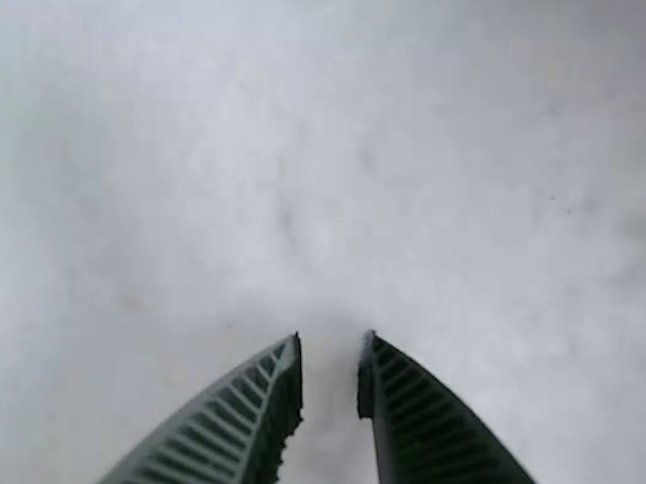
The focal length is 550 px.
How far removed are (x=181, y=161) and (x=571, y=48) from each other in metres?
0.10

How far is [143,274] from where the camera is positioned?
15.0 centimetres

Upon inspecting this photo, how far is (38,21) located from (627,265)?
0.548 feet

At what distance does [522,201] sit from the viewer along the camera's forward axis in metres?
0.12

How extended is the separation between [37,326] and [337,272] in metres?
0.09

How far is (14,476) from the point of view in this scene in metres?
0.16

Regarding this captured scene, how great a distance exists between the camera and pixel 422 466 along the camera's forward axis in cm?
8.9

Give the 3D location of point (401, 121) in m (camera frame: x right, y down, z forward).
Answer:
(0.019, -0.029, 0.132)

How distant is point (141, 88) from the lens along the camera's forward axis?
5.94 inches

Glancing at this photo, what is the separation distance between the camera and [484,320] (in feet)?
0.41

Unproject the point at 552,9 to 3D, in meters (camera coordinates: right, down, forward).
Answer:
(0.051, -0.052, 0.123)

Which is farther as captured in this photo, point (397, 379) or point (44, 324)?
point (44, 324)

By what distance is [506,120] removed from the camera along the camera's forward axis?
12.5 cm

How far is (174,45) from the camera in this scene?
0.15 metres

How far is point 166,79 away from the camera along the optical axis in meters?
0.15

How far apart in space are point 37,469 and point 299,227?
104 mm

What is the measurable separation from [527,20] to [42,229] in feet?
0.45

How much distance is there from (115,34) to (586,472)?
0.16 meters

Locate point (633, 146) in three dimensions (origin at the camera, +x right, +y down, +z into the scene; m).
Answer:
(0.067, -0.020, 0.118)

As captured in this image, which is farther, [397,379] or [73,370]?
[73,370]
